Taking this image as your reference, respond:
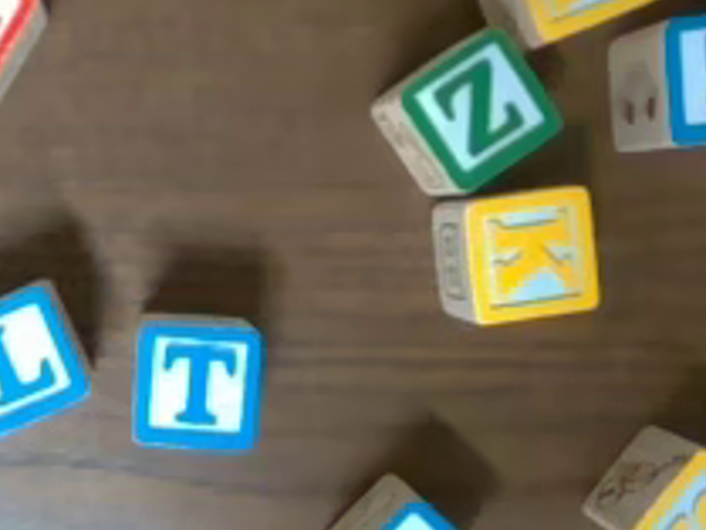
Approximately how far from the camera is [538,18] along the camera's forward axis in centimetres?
27.8

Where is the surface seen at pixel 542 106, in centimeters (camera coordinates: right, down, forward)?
(4.2, -3.7, 27.9)

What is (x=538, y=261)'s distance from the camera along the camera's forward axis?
282 mm

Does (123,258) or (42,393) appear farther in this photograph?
(123,258)

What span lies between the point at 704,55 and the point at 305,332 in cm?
11.5

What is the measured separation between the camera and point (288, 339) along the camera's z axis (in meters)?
0.301

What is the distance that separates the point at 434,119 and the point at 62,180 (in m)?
0.096

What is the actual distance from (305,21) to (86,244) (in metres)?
0.082

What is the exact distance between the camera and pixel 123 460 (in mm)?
294

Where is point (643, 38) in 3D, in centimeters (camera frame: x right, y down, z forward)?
(6.8, -5.4, 29.4)

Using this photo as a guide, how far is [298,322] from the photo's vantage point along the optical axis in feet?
0.990

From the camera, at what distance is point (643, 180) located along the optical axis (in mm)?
318

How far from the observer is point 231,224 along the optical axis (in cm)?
29.7

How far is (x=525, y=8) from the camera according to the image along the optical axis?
11.02 inches

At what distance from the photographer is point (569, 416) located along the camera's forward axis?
1.042ft

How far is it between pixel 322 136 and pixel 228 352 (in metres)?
0.067

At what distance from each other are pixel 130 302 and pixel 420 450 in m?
0.090

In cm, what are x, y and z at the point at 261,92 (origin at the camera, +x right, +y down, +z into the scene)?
(-2.5, -4.5, 29.6)

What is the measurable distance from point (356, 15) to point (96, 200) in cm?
8.4
